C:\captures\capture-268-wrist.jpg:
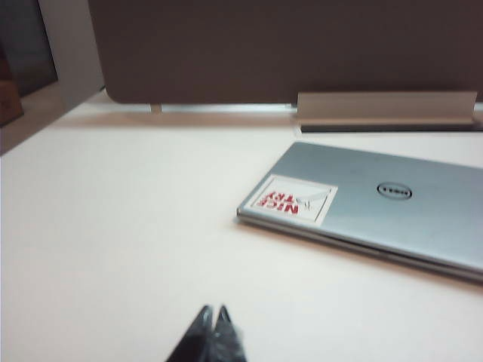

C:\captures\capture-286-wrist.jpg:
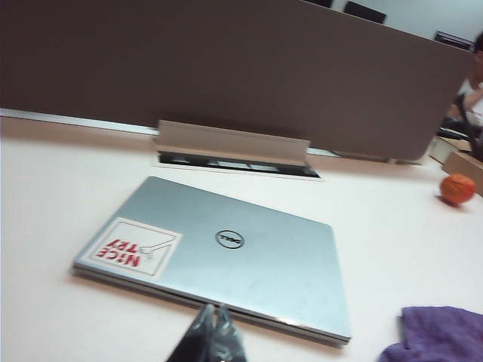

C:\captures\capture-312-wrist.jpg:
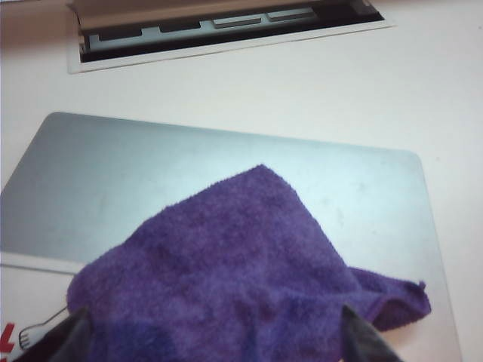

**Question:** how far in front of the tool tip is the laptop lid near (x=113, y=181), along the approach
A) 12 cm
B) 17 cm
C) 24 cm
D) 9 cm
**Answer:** B)

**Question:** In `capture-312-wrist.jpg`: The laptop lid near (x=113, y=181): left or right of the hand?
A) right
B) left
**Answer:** B)

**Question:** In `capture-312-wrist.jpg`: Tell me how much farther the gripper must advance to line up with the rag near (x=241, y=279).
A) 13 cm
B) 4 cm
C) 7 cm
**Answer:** C)

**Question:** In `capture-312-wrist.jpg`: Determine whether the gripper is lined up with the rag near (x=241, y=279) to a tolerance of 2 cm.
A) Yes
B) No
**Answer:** B)

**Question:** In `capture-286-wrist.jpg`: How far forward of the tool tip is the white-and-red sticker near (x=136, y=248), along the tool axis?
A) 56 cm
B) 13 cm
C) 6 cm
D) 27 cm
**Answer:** D)

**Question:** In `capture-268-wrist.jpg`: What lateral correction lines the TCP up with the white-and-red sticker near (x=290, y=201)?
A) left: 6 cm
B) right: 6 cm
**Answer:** B)

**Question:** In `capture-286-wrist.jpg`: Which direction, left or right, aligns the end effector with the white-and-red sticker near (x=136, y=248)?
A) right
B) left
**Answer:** B)

